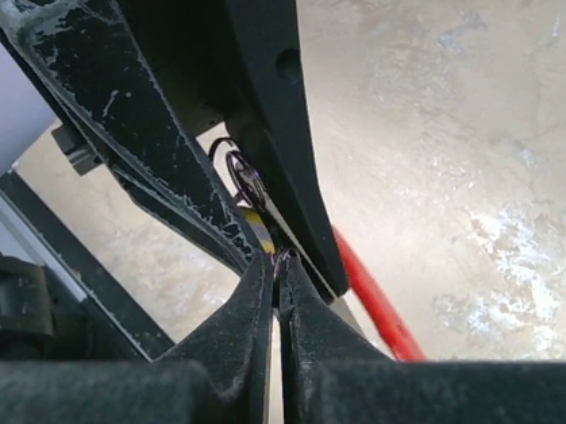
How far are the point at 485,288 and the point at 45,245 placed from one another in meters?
0.471

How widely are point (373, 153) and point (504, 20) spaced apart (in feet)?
0.672

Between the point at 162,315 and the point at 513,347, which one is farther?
the point at 162,315

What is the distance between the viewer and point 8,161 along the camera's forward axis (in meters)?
0.706

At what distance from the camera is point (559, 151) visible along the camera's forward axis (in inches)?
19.03

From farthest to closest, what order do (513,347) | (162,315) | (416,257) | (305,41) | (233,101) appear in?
(305,41)
(162,315)
(416,257)
(513,347)
(233,101)

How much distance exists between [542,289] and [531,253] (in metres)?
0.033

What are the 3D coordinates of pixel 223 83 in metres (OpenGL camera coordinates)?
(-0.018, 0.038, -0.159)

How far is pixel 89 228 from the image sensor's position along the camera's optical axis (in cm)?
59.7

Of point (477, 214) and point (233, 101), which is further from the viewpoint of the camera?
point (477, 214)

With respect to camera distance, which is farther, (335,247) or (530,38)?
(530,38)

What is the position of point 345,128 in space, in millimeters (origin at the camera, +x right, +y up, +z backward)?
(65, 87, -557)

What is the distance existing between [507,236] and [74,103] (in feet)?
1.402

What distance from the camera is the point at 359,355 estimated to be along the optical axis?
0.262ft

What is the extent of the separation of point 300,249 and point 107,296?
1.421 feet

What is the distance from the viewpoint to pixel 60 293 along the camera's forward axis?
0.564m

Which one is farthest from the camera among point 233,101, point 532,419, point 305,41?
point 305,41

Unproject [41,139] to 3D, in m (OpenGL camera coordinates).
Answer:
(-0.307, 0.092, -0.676)

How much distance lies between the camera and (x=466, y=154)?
50.8 centimetres

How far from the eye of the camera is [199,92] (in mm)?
166

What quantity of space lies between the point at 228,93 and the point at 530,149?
416mm

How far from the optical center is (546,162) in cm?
48.3

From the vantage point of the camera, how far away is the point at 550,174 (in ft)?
1.566
